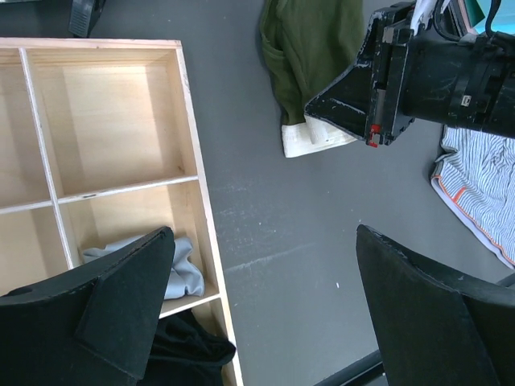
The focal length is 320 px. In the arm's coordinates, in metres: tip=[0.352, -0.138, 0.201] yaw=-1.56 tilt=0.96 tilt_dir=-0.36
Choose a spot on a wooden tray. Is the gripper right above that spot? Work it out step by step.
Wooden tray: pixel (102, 168)
Where the gripper would land: (182, 213)
Offset right in the picture ≈ -0.071 m
Offset up in the picture ≈ 0.043 m
Picture right, in the arm's axes = (cos(yaw), sin(yaw)) = (cos(-1.56), sin(-1.56)) = (0.011, -1.000)
Picture up, in the arm's axes = (-sin(yaw), cos(yaw)) = (1.000, 0.011)
Move = offset right * picture right + offset up * picture up = -0.071 * (0.011, -1.000) + 0.043 * (1.000, 0.011) = (0.042, 0.071) m
Target = tip + move = (0.352, -0.138) + (0.042, 0.071) = (0.394, -0.067) m
Distance to move = sqrt(0.042^2 + 0.071^2) = 0.082 m
Lined up (within 0.02 m)? 0.082 >= 0.02, so no
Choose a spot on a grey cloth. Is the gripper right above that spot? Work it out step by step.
Grey cloth: pixel (187, 281)
Where the gripper would land: (182, 213)
Offset right in the picture ≈ -0.003 m
Offset up in the picture ≈ -0.058 m
Picture right, in the arm's axes = (cos(yaw), sin(yaw)) = (cos(-1.56), sin(-1.56)) = (0.011, -1.000)
Picture up, in the arm's axes = (-sin(yaw), cos(yaw)) = (1.000, 0.011)
Move = offset right * picture right + offset up * picture up = -0.003 * (0.011, -1.000) + (-0.058) * (1.000, 0.011) = (-0.058, 0.002) m
Target = tip + move = (0.352, -0.138) + (-0.058, 0.002) = (0.294, -0.136) m
Distance to move = sqrt((-0.058)^2 + 0.002^2) = 0.058 m
Lined up (within 0.02 m)? 0.058 >= 0.02, so no
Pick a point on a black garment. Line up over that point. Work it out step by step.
Black garment: pixel (188, 357)
Where the gripper would land: (182, 213)
Offset right in the picture ≈ -0.004 m
Offset up in the picture ≈ -0.122 m
Picture right, in the arm's axes = (cos(yaw), sin(yaw)) = (cos(-1.56), sin(-1.56)) = (0.011, -1.000)
Picture up, in the arm's axes = (-sin(yaw), cos(yaw)) = (1.000, 0.011)
Move = offset right * picture right + offset up * picture up = -0.004 * (0.011, -1.000) + (-0.122) * (1.000, 0.011) = (-0.122, 0.003) m
Target = tip + move = (0.352, -0.138) + (-0.122, 0.003) = (0.230, -0.135) m
Distance to move = sqrt((-0.122)^2 + 0.003^2) = 0.122 m
Lined up already (within 0.02 m)? 0.122 >= 0.02, so no
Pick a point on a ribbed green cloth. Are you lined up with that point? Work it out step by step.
Ribbed green cloth: pixel (311, 36)
Where the gripper would land: (182, 213)
Offset right in the picture ≈ 0.141 m
Offset up in the picture ≈ 0.197 m
Picture right, in the arm's axes = (cos(yaw), sin(yaw)) = (cos(-1.56), sin(-1.56)) = (0.011, -1.000)
Picture up, in the arm's axes = (-sin(yaw), cos(yaw)) = (1.000, 0.011)
Move = offset right * picture right + offset up * picture up = 0.141 * (0.011, -1.000) + 0.197 * (1.000, 0.011) = (0.199, -0.139) m
Target = tip + move = (0.352, -0.138) + (0.199, -0.139) = (0.551, -0.277) m
Distance to move = sqrt(0.199^2 + (-0.139)^2) = 0.243 m
Lined up (within 0.02 m)? 0.243 >= 0.02, so no
